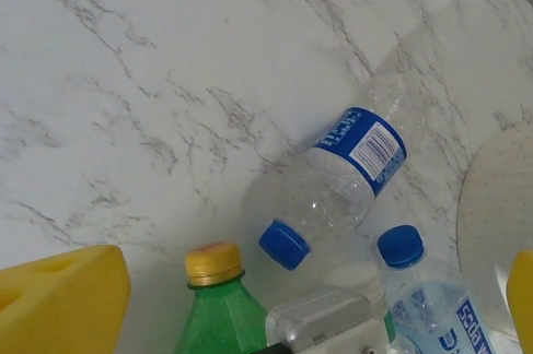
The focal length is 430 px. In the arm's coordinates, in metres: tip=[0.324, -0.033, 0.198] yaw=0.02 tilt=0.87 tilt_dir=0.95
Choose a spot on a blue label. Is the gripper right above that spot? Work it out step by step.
Blue label: at (438, 342)
Spot straight below the gripper: (132, 223)
Offset right in the image ≈ 0.194 m
Offset up in the image ≈ -0.083 m
Image right, in the arm's axes = (cos(yaw), sin(yaw)) = (cos(0.02), sin(0.02)) = (1.000, 0.020)
Image up, in the arm's axes = (-sin(yaw), cos(yaw)) = (-0.020, 1.000)
Move = offset right × image right + offset up × image up = 0.194 × (1.000, 0.020) + (-0.083) × (-0.020, 1.000) = (0.196, -0.079) m
Goal = tip + move = (0.324, -0.033) + (0.196, -0.079) = (0.520, -0.112) m
Length of the move = √(0.196² + (-0.079)²) = 0.211 m
Lined up (within 0.02 m)? 0.211 ≥ 0.02, so no
